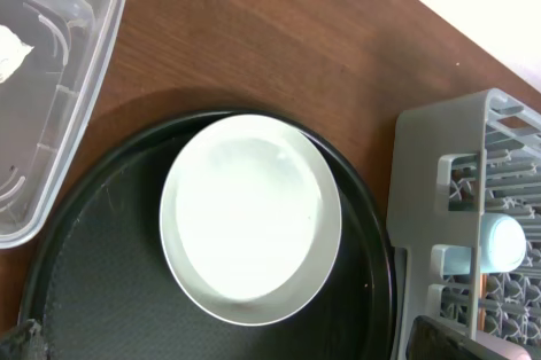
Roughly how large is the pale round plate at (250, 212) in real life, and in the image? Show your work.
Real span ≈ 18.9 cm
Opposite edges: (250, 115), (250, 325)
Span in pixels = 325 − 115 = 210 px
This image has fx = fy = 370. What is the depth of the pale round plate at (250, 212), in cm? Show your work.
Distance = focal length × real span ÷ span in pixels = 370 × 18.9 ÷ 210 = 33.3 cm
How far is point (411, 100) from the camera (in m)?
0.478
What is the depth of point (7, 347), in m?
0.079
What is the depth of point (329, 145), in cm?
37.6
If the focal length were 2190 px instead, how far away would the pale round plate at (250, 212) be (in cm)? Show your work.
Distance = focal length × real span ÷ span in pixels = 2190 × 18.9 ÷ 210 = 197.1 cm
